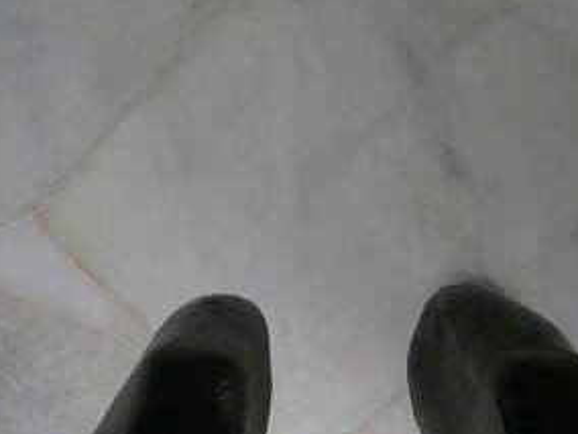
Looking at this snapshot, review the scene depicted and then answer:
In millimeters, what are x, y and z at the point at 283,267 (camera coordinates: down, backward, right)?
(43, -679, -4)

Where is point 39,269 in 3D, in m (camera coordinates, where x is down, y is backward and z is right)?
(0.047, -0.709, -0.216)

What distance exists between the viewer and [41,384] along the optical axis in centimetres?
70.3

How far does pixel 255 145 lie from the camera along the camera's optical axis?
68.9 centimetres

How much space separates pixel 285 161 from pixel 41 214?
0.217 metres

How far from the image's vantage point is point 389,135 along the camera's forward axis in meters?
0.673

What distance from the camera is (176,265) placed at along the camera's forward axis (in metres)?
0.692

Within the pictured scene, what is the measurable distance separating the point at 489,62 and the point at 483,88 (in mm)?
22

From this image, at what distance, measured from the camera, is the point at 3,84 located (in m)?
0.726

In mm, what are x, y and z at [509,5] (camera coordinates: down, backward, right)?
(-168, -667, 176)

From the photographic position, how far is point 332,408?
665mm

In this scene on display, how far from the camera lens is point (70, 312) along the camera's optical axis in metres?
0.703

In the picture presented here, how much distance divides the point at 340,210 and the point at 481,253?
117mm

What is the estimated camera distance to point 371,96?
0.678m

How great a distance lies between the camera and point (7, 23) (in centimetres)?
72.9

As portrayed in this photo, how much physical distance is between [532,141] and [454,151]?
2.38 inches

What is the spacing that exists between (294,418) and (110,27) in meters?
0.365

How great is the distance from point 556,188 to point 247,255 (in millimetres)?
253
